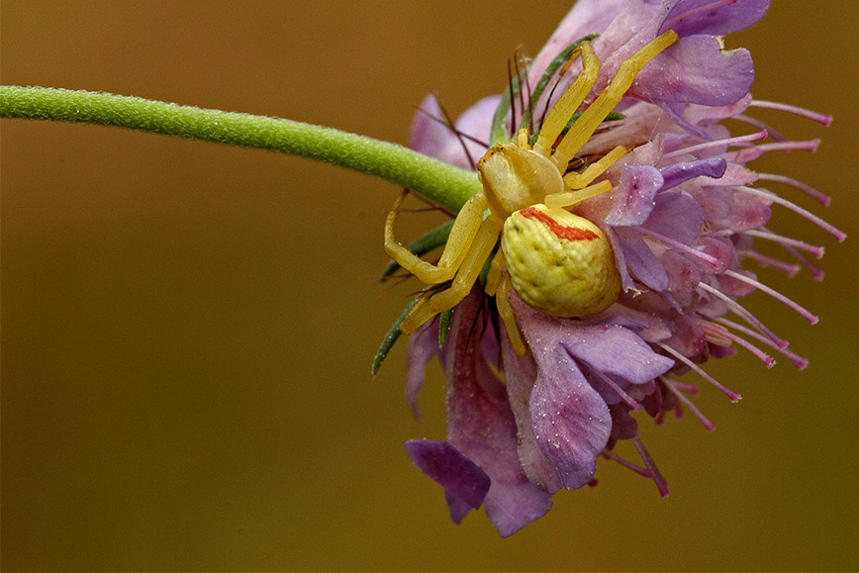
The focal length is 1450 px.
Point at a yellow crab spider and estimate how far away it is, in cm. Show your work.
Position in the image: (533, 216)
Endpoints: (412, 331), (670, 30)
Size in pixels = sqrt((670 - 412)**2 + (331 - 30)**2) = 396 px
Actual size ~ 1.3 cm
Distance from the camera = focal length * actual size / size in pixels = 1450 * 1.3 / 396 = 4.8 cm
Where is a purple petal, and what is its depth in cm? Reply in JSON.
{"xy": [488, 423], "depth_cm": 4.9}
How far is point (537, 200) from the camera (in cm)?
4.7
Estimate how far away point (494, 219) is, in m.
0.047
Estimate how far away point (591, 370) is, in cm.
4.5
